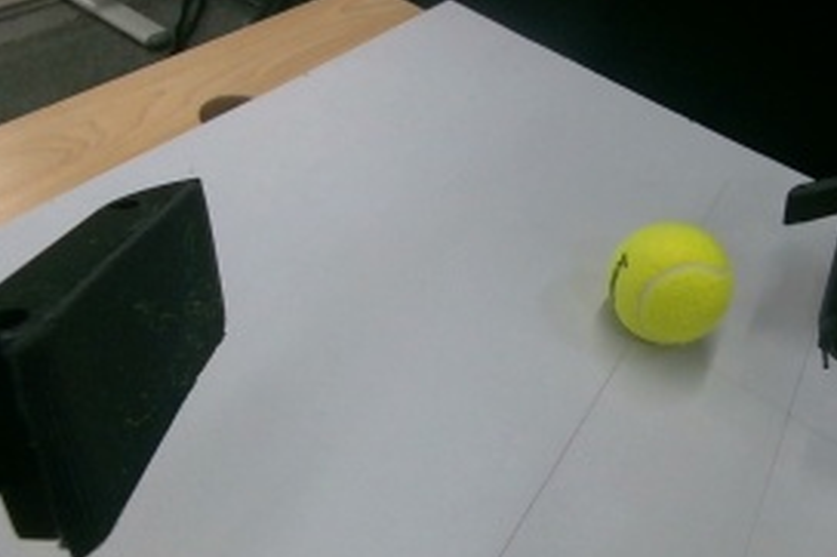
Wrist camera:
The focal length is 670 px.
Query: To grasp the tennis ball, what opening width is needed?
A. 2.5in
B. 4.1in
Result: A. 2.5in
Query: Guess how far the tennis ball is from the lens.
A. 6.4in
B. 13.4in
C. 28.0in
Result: B. 13.4in
